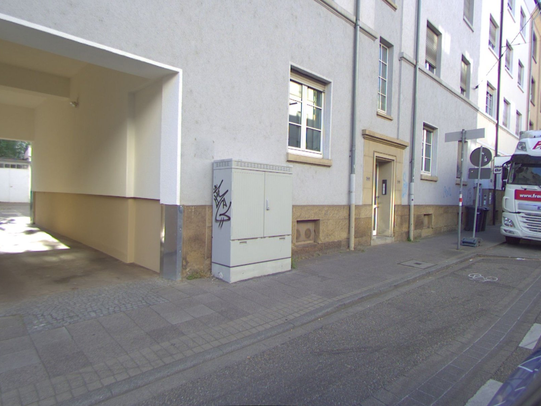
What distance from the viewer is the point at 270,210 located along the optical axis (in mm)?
5676

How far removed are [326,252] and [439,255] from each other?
283 cm

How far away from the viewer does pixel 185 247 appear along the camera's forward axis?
5.16 meters

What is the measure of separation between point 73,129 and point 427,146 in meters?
11.8

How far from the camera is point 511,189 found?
11.0 metres

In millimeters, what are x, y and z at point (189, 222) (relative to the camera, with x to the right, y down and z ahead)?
(-1248, 293, 5157)

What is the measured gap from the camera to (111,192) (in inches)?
263

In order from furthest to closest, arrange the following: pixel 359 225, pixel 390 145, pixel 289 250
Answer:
pixel 390 145 > pixel 359 225 > pixel 289 250

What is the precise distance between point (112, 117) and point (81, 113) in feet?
6.85

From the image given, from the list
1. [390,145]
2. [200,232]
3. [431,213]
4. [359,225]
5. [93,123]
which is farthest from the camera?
[431,213]

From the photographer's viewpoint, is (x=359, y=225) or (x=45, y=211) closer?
(x=359, y=225)

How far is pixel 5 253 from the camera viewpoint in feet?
21.4

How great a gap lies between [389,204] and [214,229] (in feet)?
21.5

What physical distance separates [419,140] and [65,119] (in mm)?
10771

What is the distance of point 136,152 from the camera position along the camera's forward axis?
6126 millimetres

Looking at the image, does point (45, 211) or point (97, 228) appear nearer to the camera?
point (97, 228)

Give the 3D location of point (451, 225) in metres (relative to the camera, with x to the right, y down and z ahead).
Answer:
(7.22, 0.86, 13.68)

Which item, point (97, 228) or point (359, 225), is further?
point (359, 225)

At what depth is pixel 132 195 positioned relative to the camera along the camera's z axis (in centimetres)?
623

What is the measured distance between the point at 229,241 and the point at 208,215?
0.59m

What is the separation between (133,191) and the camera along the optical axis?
20.3 ft

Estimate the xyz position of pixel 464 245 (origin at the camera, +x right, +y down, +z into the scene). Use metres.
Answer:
(5.57, 1.17, 9.84)

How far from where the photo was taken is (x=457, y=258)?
7.92 metres
